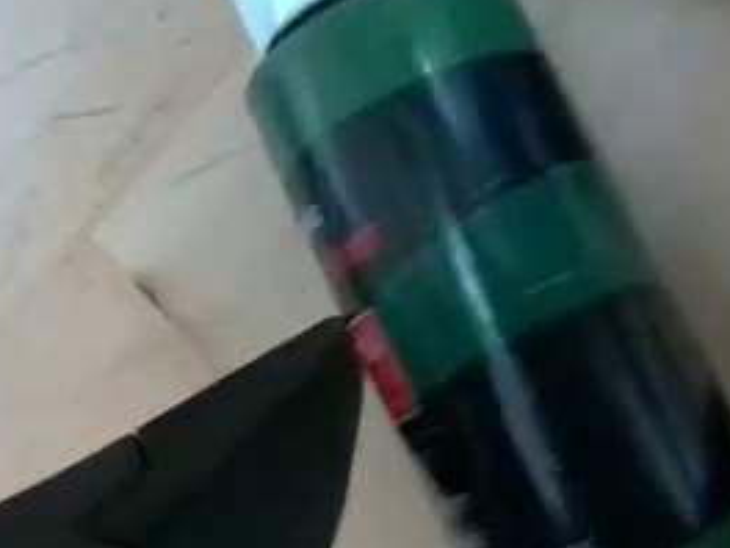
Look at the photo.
farther from lens, the spot at pixel (x=413, y=20) or the spot at pixel (x=308, y=305): The spot at pixel (x=308, y=305)
sensor-to-spot at pixel (x=512, y=532) distance: 3.3in
proximity winner the spot at pixel (x=371, y=521) vs the spot at pixel (x=573, y=546): The spot at pixel (x=573, y=546)
the spot at pixel (x=371, y=521) distance from the spot at pixel (x=573, y=546): 1.7in
measured distance the spot at pixel (x=413, y=20) to the spot at pixel (x=512, y=469): 1.7in
